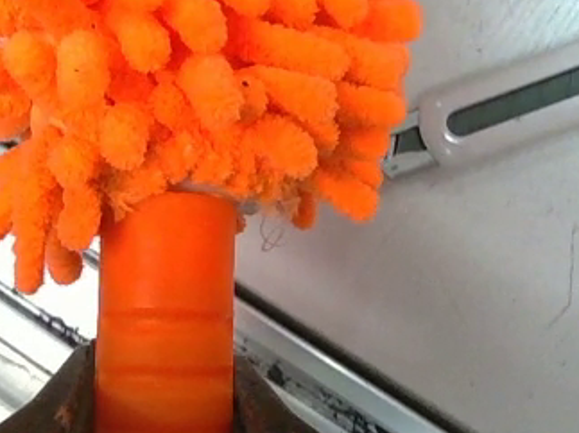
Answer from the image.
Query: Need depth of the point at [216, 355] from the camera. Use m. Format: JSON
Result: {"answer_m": 0.117}
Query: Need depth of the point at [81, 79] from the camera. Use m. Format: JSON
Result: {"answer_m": 0.103}
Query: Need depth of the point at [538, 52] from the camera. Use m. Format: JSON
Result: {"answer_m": 0.272}
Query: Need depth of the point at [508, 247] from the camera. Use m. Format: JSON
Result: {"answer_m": 0.261}
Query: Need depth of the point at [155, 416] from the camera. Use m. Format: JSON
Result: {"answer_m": 0.109}
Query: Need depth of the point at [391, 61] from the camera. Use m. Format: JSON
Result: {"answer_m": 0.130}
